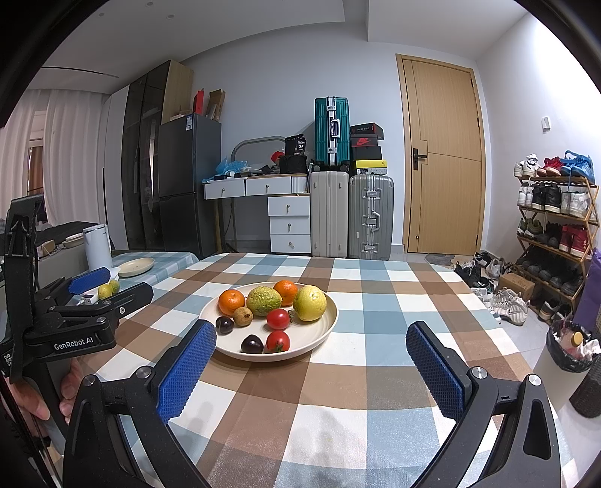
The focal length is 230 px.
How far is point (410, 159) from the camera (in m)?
1.98
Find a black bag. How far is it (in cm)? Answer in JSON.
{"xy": [297, 147], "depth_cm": 170.8}
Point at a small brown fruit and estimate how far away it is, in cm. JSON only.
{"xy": [243, 316], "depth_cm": 30.4}
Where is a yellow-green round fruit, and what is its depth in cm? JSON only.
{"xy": [310, 302], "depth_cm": 31.1}
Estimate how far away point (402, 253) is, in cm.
227.2
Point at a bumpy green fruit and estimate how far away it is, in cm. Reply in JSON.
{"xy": [264, 300], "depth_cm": 32.0}
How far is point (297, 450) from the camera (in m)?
0.14
